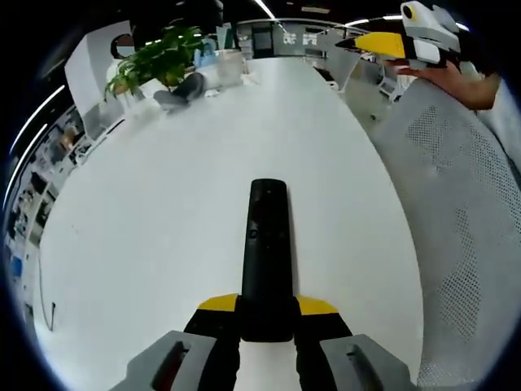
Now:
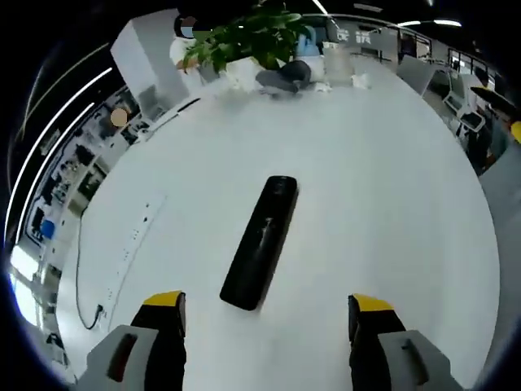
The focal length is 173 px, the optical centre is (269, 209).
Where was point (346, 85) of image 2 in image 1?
[236, 86]
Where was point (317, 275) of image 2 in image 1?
[144, 243]
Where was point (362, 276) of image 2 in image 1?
[171, 242]
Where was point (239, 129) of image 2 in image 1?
[135, 146]
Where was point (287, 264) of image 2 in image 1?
[131, 237]
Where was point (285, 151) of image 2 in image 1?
[153, 158]
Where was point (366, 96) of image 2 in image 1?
[250, 92]
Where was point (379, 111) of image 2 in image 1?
[253, 102]
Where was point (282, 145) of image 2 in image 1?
[154, 153]
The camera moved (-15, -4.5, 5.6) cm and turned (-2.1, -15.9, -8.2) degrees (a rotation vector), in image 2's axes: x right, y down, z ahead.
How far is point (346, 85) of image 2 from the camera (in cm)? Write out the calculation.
Same point in image 1: (236, 86)
Lens distortion: too large to triangulate
Estimated depth ≈ 37.8 cm
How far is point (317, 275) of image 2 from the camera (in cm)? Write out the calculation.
Same point in image 1: (144, 243)
Lens distortion: too large to triangulate
Estimated depth ≈ 14.8 cm
